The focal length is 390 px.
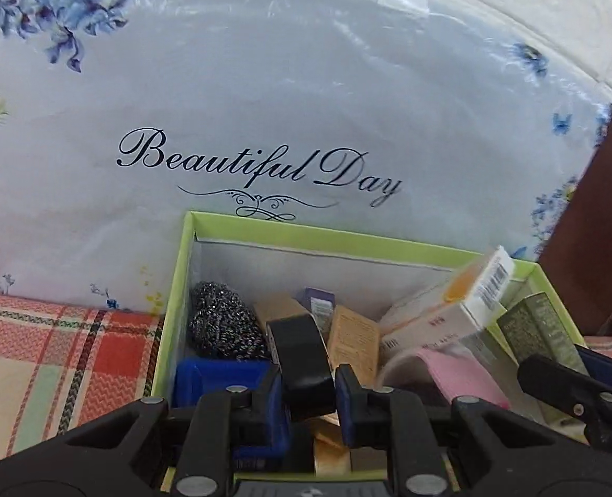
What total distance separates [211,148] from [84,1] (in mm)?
115

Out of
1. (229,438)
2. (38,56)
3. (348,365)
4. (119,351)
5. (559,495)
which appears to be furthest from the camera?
(119,351)

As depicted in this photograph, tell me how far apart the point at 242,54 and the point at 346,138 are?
0.08m

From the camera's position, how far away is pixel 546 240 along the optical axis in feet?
0.94

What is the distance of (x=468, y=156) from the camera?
23.3 cm

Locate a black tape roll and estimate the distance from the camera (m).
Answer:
[302, 366], 0.141 m

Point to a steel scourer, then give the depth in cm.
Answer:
(221, 321), 23.6 cm

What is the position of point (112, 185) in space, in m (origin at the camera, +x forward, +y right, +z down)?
(0.217, -0.119, -0.040)

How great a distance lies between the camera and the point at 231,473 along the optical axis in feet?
0.21

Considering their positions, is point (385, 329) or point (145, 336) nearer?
point (385, 329)

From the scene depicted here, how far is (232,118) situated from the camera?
0.670 feet

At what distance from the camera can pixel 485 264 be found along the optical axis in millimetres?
205

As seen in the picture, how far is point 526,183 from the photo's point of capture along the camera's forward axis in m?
0.25

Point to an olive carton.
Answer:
[538,324]

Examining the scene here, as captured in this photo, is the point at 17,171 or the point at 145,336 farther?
the point at 145,336

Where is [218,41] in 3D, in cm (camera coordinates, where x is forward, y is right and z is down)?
(17.7, -4.5, -10.7)

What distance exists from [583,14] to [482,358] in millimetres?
259

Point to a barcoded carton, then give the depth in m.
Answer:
(451, 306), 0.184 m

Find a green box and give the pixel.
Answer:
(421, 250)

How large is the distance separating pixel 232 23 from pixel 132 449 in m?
0.19

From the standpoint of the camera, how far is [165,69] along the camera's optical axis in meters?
0.18

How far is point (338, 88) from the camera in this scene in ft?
0.66
